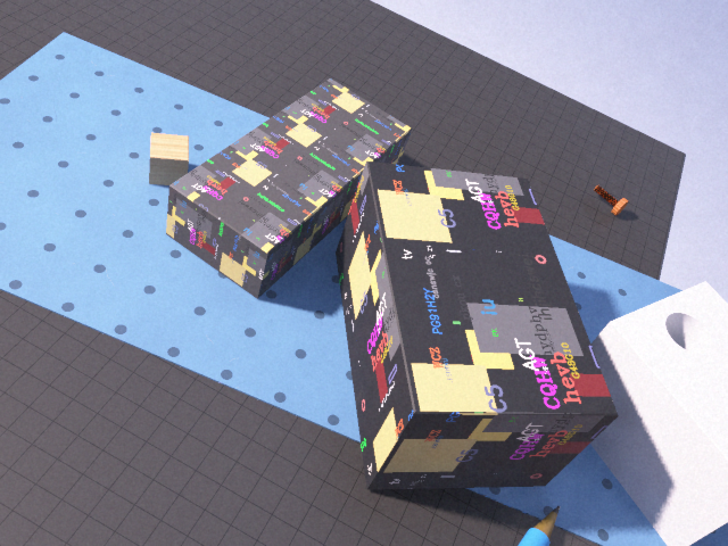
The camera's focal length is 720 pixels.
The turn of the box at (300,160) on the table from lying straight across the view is 57 deg.
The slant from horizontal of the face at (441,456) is 90 deg.
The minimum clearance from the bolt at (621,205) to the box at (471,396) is 5.5 inches.
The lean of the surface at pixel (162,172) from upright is 0 deg.
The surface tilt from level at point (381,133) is 0 deg.
